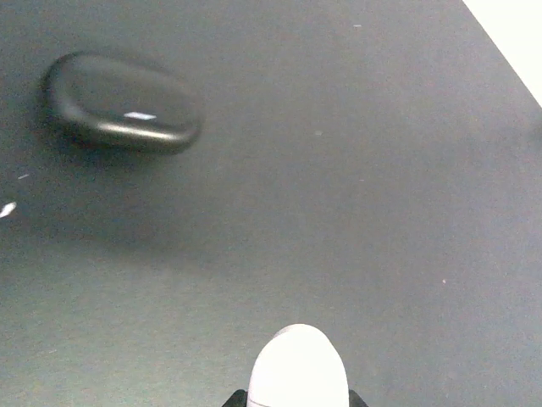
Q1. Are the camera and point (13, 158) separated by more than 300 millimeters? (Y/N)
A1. N

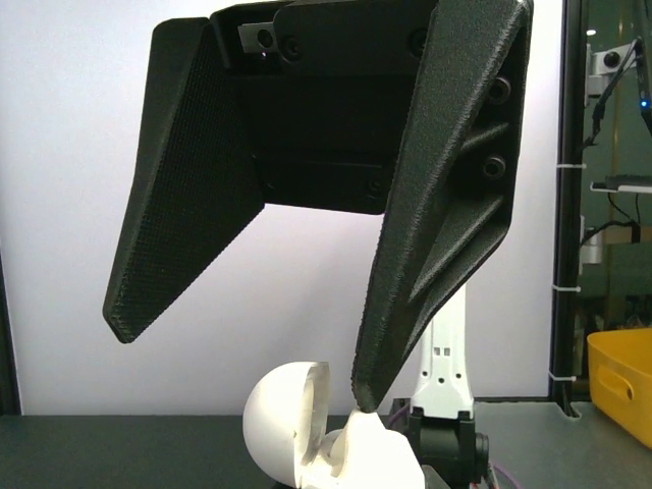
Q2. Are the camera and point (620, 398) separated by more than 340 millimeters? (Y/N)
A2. Y

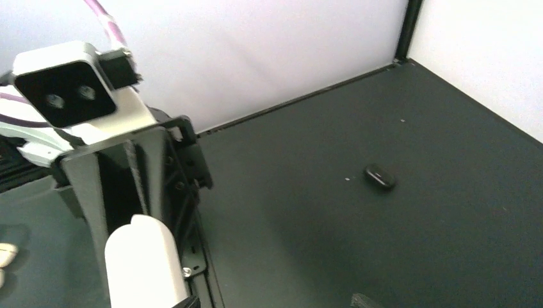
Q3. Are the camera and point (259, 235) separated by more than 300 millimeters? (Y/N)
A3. Y

